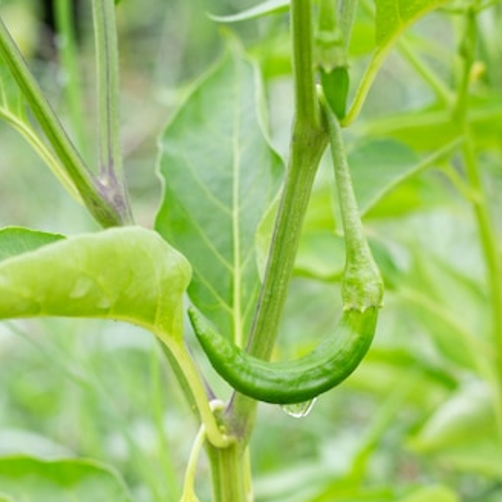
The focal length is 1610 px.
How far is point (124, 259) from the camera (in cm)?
35.8
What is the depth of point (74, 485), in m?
0.491
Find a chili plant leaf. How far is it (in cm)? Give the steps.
Location: (221, 189)
Opposite edges: (221, 329), (230, 48)
Size in pixels = sqrt((230 - 221)**2 + (329 - 48)**2) = 281 px
Real size ~ 8.1 cm
Depth = focal length * real size / size in pixels = 1610 * 8.1 / 281 = 46.4 cm
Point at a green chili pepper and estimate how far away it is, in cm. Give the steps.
Location: (339, 340)
Opposite edges: (268, 401), (339, 126)
Size in pixels = sqrt((339 - 268)**2 + (401 - 126)**2) = 284 px
Real size ~ 6.4 cm
Depth = focal length * real size / size in pixels = 1610 * 6.4 / 284 = 36.3 cm
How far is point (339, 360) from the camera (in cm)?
36.7
